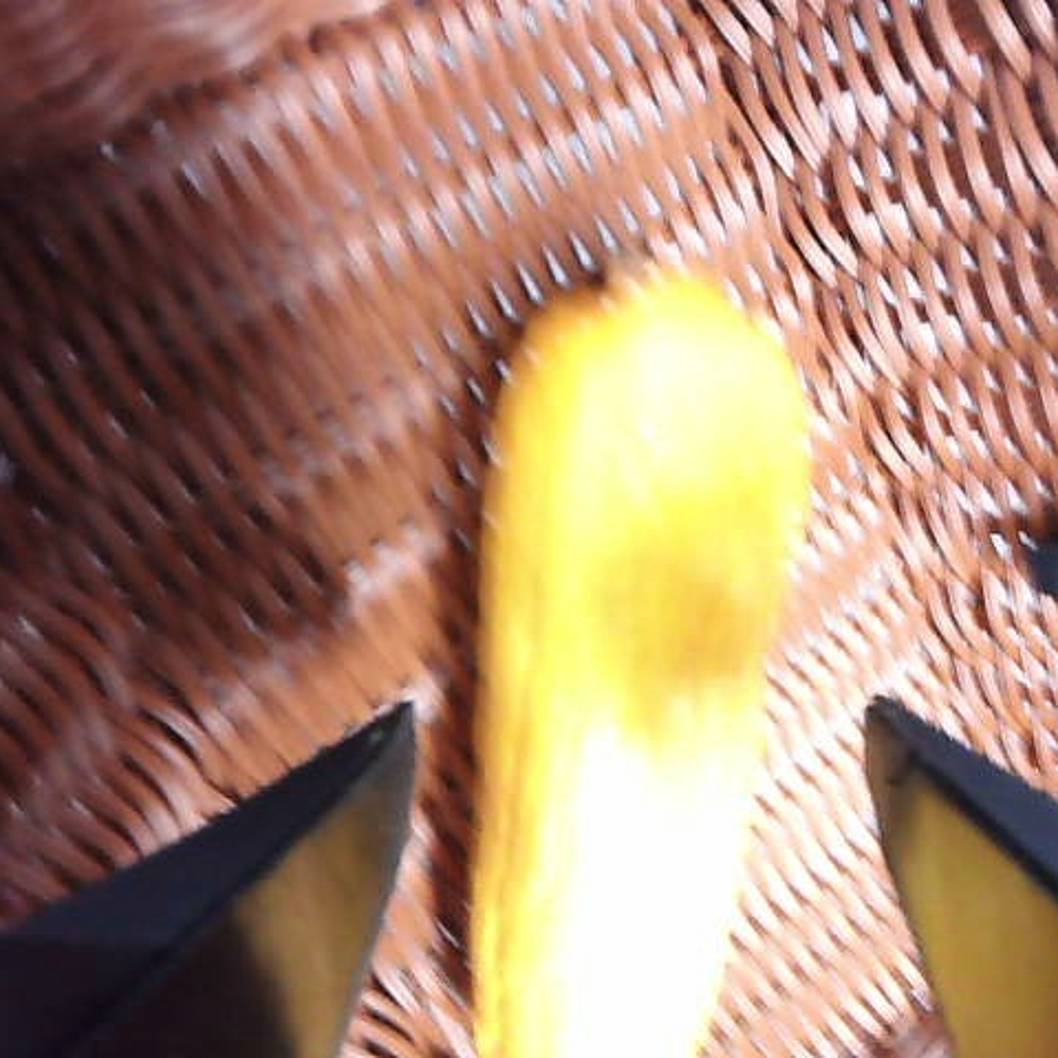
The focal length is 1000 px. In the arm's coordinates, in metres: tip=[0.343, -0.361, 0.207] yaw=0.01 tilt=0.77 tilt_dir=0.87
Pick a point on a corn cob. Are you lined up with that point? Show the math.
Corn cob: at (627, 664)
Where the gripper would land, going straight down: (478, 732)
Offset right in the picture ≈ 0.017 m
Offset up in the picture ≈ 0.011 m
Picture right, in the arm's axes = (cos(yaw), sin(yaw)) = (cos(0.01), sin(0.01)) = (1.000, 0.010)
Picture up, in the arm's axes = (-sin(yaw), cos(yaw)) = (-0.010, 1.000)
Move = offset right × picture right + offset up × picture up = 0.017 × (1.000, 0.010) + 0.011 × (-0.010, 1.000) = (0.017, 0.011) m
New position = tip + move = (0.343, -0.361) + (0.017, 0.011) = (0.360, -0.350) m
Distance to move = √(0.017² + 0.011²) = 0.02025 m
Lined up (within 0.02 m)? 0.02025 ≥ 0.02, so no
